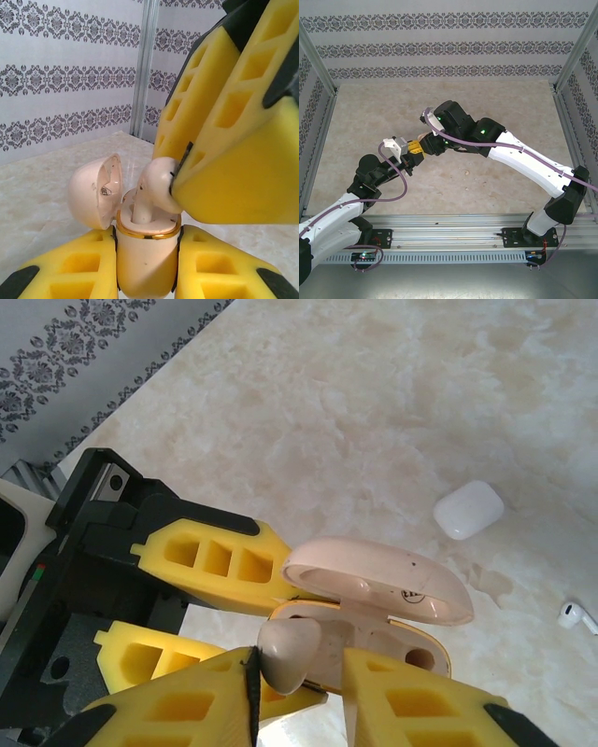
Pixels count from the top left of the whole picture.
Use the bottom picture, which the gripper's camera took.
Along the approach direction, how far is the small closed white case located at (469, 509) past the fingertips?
247 millimeters.
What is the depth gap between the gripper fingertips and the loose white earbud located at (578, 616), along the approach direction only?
169 millimeters.
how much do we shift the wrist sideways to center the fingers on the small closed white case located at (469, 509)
160 millimeters to the right.
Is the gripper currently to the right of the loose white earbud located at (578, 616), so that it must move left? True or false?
False.
